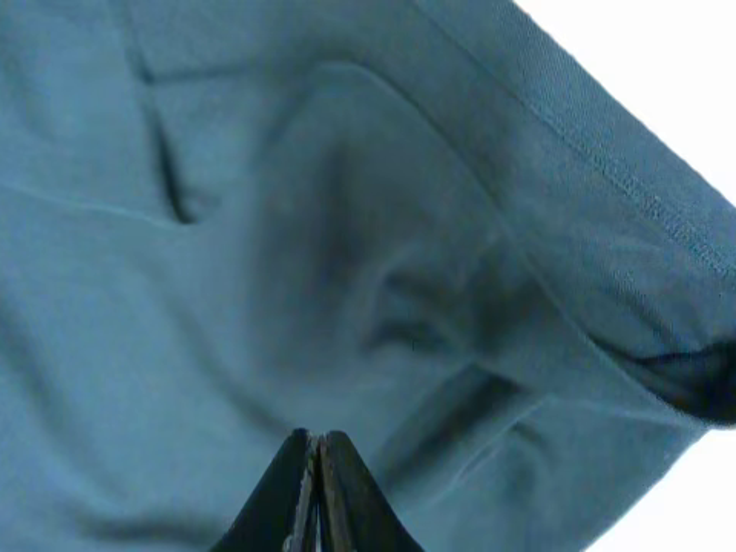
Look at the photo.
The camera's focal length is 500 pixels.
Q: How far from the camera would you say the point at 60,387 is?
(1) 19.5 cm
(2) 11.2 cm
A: 1
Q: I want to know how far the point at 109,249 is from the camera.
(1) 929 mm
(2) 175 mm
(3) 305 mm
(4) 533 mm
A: 2
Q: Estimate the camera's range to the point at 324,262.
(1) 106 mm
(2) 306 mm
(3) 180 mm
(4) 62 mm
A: 3
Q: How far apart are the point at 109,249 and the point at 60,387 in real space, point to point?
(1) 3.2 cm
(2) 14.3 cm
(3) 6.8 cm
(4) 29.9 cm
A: 3
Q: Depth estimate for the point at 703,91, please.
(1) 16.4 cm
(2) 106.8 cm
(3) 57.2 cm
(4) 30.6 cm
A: 1
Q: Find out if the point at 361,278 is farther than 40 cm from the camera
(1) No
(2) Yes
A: 1
